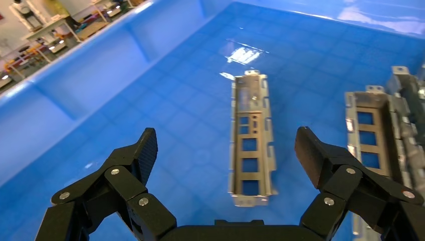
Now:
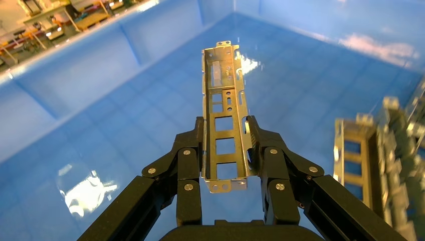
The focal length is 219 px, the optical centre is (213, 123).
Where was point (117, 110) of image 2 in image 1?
[130, 107]
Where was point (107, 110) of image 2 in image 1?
[120, 108]
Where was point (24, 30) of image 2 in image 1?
[28, 46]
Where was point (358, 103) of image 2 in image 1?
[367, 76]
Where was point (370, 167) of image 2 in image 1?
[385, 135]
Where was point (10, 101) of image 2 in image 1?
[31, 106]
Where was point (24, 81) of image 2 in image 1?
[41, 86]
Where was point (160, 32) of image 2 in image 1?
[163, 28]
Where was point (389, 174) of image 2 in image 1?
[404, 139]
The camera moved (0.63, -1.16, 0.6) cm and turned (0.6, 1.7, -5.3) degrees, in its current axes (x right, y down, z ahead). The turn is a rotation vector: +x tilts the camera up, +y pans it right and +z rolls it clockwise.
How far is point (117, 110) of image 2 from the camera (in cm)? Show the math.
Same point in image 1: (130, 107)
Lens distortion: small
With the camera's turn undone = (130, 107) rotated by (-0.6, -1.7, 5.3) degrees = (124, 101)
Shift in y = 101 - 110 = -9 px, too small to triangulate
Estimated depth ~ 26.2 cm
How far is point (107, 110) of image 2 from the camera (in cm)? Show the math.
Same point in image 1: (120, 108)
Lens distortion: small
With the camera's turn undone = (120, 108) rotated by (-0.6, -1.7, 5.3) degrees = (114, 101)
Shift in y = 101 - 110 = -9 px, too small to triangulate
Estimated depth ~ 26.4 cm
